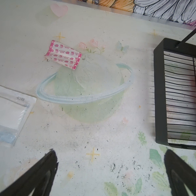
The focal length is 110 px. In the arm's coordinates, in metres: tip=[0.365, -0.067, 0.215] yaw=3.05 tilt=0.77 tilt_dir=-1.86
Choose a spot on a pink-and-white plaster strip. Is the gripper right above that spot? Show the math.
Pink-and-white plaster strip: pixel (63, 55)
Going straight down, the gripper lands at: (95, 138)
Offset right in the picture ~ -0.099 m
Offset up in the picture ~ 0.213 m
Picture right, in the arm's axes = (cos(yaw), sin(yaw)) = (cos(3.05), sin(3.05)) = (-0.996, 0.091)
Picture up, in the arm's axes = (-sin(yaw), cos(yaw)) = (-0.091, -0.996)
Move = offset right * picture right + offset up * picture up = -0.099 * (-0.996, 0.091) + 0.213 * (-0.091, -0.996) = (0.079, -0.221) m
New position = tip + move = (0.365, -0.067) + (0.079, -0.221) = (0.444, -0.288) m
Length of the move = sqrt(0.079**2 + (-0.221)**2) = 0.235 m
Lined up (within 0.02 m)? 0.235 >= 0.02, so no
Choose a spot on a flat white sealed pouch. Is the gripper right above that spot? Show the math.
Flat white sealed pouch: pixel (0, 115)
Going straight down, the gripper lands at: (95, 138)
Offset right in the picture ~ -0.217 m
Offset up in the picture ~ 0.050 m
Picture right, in the arm's axes = (cos(yaw), sin(yaw)) = (cos(3.05), sin(3.05)) = (-0.996, 0.091)
Picture up, in the arm's axes = (-sin(yaw), cos(yaw)) = (-0.091, -0.996)
Move = offset right * picture right + offset up * picture up = -0.217 * (-0.996, 0.091) + 0.050 * (-0.091, -0.996) = (0.212, -0.070) m
New position = tip + move = (0.365, -0.067) + (0.212, -0.070) = (0.577, -0.137) m
Length of the move = sqrt(0.212**2 + (-0.070)**2) = 0.223 m
Lined up (within 0.02 m)? 0.223 >= 0.02, so no
